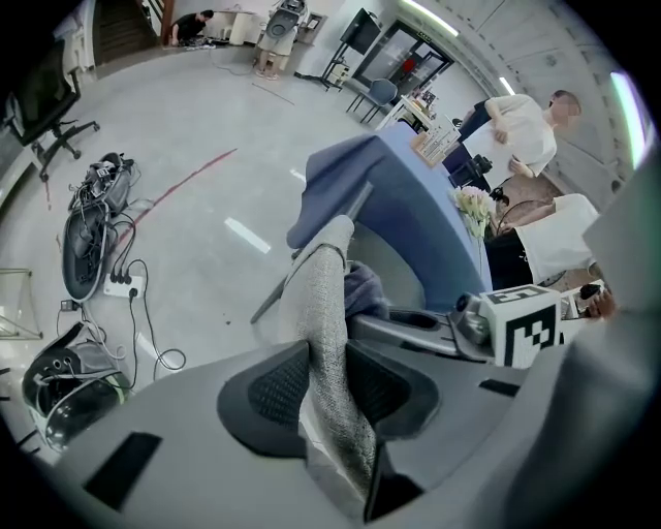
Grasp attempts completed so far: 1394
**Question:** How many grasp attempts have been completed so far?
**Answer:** 1394 grasp attempts

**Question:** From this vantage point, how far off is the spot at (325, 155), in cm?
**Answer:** From the viewpoint of this photo, the spot at (325, 155) is 29.0 cm away.

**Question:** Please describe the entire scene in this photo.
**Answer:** A gripper holds a grey piece of fabric in a bright room with a pale, glossy floor. A table draped in a blue cloth stands ahead with flowers on it, and people in white tops are beside it. Bags and tangled cables lie on the floor to the left, while a chair, a screen and more people can be seen towards the back.

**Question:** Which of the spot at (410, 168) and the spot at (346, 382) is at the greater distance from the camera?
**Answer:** Between the spot at (410, 168) and the spot at (346, 382), the greater distance from the camera belongs to the spot at (410, 168).

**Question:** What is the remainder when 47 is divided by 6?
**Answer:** The remainder is 5.

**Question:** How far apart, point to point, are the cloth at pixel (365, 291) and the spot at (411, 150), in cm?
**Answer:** The actual distance between the cloth at pixel (365, 291) and the spot at (411, 150) is close to 43.8 cm.

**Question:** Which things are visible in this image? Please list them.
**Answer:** Visible are a gripper, grey fabric, a table with a blue cloth, flowers, chairs, bags, cables, a power strip, a screen, a block with a black-and-white marker, and several people.

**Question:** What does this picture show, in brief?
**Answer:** The picture shows a gripper holding grey fabric near a blue-draped table in a bright room with several people.

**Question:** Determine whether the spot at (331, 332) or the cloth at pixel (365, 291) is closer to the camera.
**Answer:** From the camera's viewpoint, the closer of the spot at (331, 332) and the cloth at pixel (365, 291) is the spot at (331, 332).

